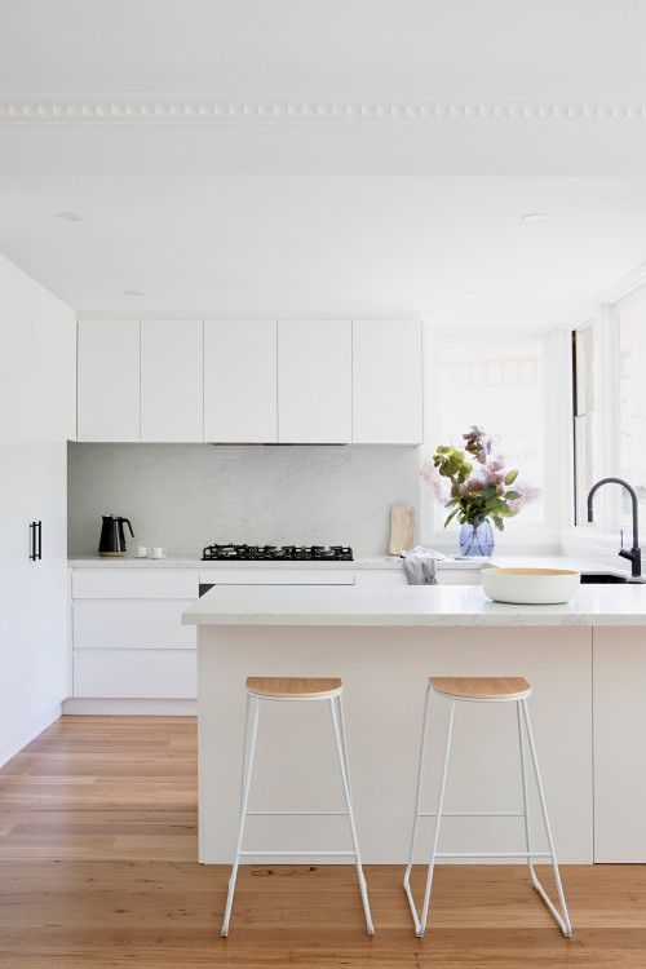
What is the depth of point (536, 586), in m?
2.734
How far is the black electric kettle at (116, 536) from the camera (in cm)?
515.2
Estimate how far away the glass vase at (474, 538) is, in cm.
522.3
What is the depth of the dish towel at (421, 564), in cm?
464.1
